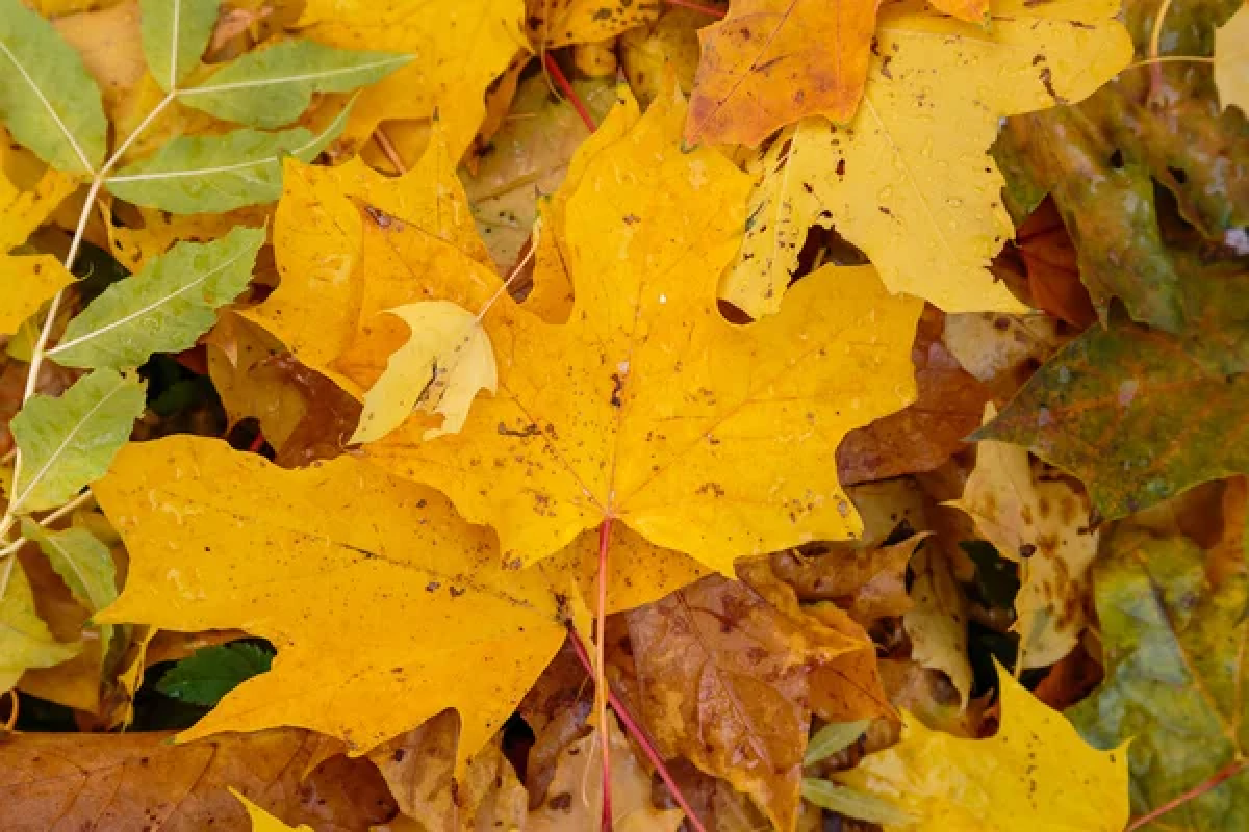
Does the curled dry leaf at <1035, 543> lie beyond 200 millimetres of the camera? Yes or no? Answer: Yes
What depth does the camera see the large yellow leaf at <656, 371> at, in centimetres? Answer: Close to 39.3 centimetres.
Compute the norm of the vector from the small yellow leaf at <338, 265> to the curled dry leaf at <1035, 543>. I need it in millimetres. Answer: roughly 189 millimetres
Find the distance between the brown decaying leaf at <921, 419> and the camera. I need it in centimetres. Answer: About 43.5 centimetres.
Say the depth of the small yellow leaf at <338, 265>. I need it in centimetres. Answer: 39.8 centimetres.
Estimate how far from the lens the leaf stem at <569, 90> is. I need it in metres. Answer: 0.441 metres from the camera.
